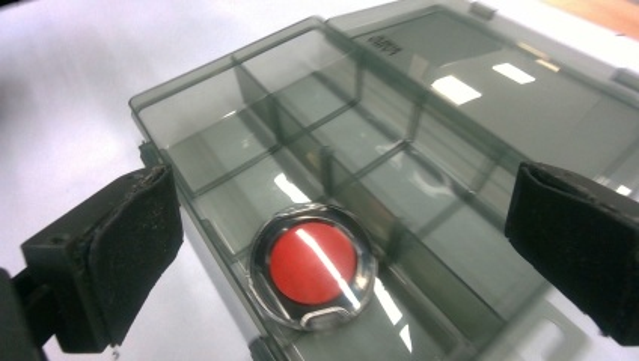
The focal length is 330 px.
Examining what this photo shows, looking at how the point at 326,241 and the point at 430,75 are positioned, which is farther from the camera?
the point at 430,75

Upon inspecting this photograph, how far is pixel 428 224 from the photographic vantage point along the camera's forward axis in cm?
17.0

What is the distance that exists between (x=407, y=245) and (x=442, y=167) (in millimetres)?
73

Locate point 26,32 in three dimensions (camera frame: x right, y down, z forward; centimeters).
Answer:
(-28.0, -14.2, 31.3)

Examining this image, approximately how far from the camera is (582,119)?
0.205 m

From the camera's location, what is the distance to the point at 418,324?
14.3 centimetres

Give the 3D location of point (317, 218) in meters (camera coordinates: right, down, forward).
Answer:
(-0.001, 0.020, 0.168)

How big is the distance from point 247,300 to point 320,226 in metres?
0.049

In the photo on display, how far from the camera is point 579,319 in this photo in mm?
143

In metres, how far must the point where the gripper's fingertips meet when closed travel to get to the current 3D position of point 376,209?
0.034

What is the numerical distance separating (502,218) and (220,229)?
0.485 ft

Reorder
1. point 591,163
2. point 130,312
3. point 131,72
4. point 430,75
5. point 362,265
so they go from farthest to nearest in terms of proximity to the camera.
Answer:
point 131,72, point 430,75, point 591,163, point 362,265, point 130,312

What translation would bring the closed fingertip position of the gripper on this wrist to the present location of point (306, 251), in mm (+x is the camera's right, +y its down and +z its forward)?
(-15, 28, 44)

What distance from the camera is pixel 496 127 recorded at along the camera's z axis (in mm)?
207

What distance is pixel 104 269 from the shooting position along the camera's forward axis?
5.8 cm

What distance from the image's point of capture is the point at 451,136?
0.571 ft

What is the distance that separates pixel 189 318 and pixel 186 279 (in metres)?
0.019

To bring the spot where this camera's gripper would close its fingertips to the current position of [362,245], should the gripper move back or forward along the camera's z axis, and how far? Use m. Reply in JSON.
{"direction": "forward", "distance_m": 0.045}

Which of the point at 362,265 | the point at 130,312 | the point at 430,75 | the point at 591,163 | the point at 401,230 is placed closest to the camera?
the point at 130,312

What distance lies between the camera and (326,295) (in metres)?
0.145

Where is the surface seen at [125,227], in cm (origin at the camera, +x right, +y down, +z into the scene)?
(-3.8, 0.9, 6.4)

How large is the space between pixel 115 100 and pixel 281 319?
0.684 feet

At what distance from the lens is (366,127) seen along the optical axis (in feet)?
0.696

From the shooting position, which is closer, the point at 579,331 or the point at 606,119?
the point at 579,331

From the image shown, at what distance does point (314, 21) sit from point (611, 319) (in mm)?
212

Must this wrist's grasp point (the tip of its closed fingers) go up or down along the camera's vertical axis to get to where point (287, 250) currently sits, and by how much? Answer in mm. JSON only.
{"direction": "down", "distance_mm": 27}

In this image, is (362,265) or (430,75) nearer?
(362,265)
